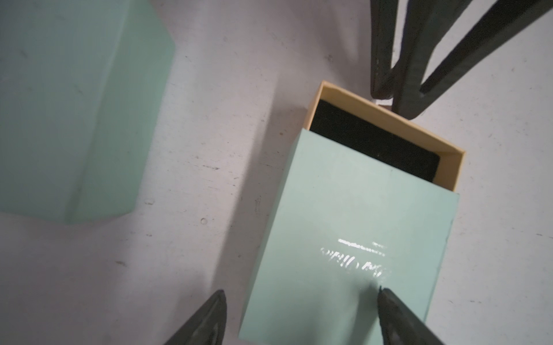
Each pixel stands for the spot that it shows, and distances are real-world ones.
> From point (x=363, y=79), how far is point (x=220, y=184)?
11.0 cm.
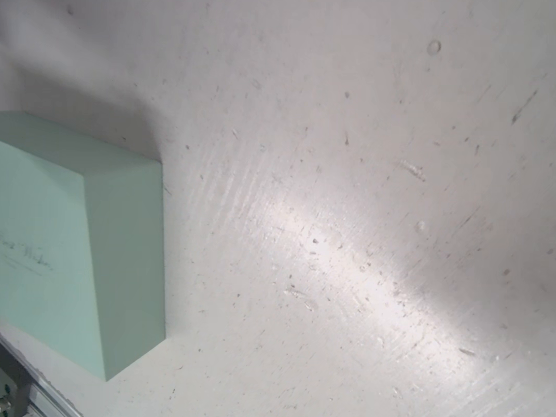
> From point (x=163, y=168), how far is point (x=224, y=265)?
4.6 cm.
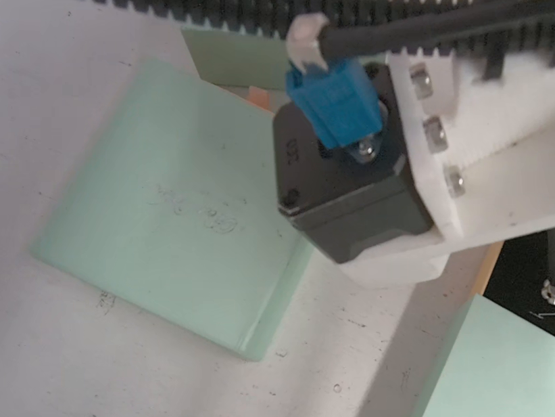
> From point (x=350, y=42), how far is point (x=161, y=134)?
12.9 cm.
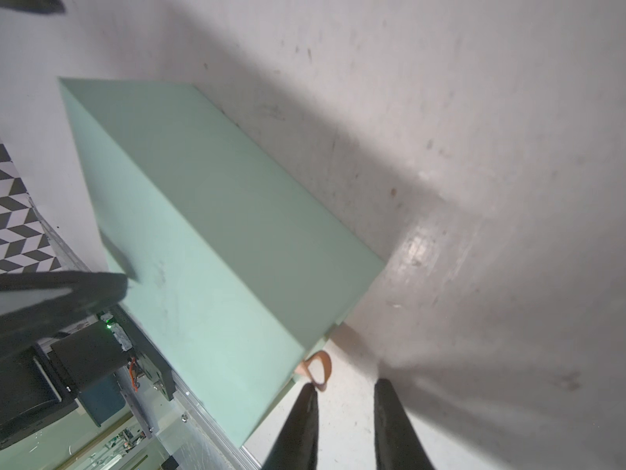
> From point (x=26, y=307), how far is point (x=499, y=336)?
13.4 cm.
